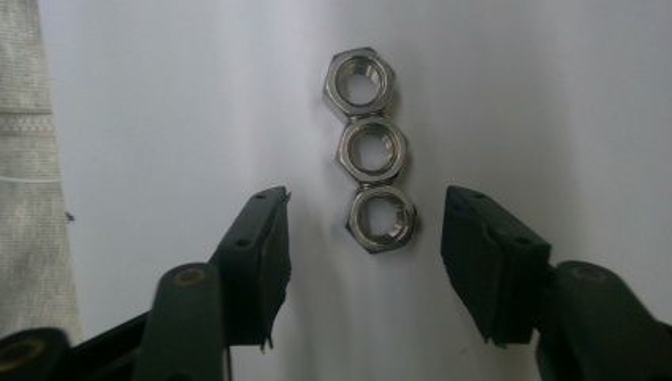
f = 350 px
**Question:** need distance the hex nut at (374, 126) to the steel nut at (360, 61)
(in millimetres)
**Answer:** 21mm

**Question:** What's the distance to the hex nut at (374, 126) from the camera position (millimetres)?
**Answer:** 113mm

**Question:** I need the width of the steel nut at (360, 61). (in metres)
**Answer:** 0.023m

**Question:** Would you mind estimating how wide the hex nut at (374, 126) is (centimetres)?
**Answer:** 2.2cm

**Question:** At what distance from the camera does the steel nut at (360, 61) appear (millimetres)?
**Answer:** 111mm

